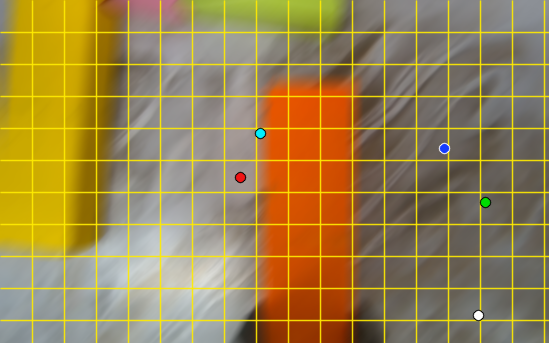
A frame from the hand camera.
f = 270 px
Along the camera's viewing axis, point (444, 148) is 105 mm out.
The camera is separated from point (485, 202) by 103 mm.
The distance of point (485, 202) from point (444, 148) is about 28 mm.
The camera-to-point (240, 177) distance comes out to 116 mm.
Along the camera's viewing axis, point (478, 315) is 105 mm out.
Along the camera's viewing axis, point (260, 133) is 114 mm out.
